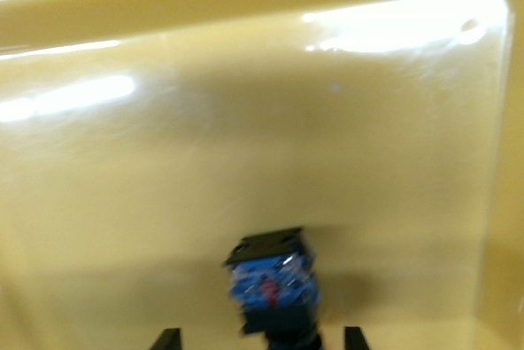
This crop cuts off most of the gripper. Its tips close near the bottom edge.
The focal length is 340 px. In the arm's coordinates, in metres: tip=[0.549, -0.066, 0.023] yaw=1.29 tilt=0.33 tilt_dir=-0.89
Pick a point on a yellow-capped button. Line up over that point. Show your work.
Yellow-capped button: at (275, 305)
Spot straight below the gripper: (263, 337)
Offset right in the image ≈ 0.007 m
Offset up in the image ≈ 0.022 m
Image right, in the arm's axes = (cos(yaw), sin(yaw)) = (cos(1.29), sin(1.29)) = (0.277, 0.961)
Image up, in the arm's axes = (-sin(yaw), cos(yaw)) = (-0.961, 0.277)
Move = offset right * image right + offset up * image up = 0.007 * (0.277, 0.961) + 0.022 * (-0.961, 0.277) = (-0.019, 0.013) m
Goal = tip + move = (0.549, -0.066) + (-0.019, 0.013) = (0.530, -0.053) m
Length of the move = sqrt((-0.019)^2 + 0.013^2) = 0.023 m
Already lined up (within 0.02 m)? 0.023 >= 0.02, so no
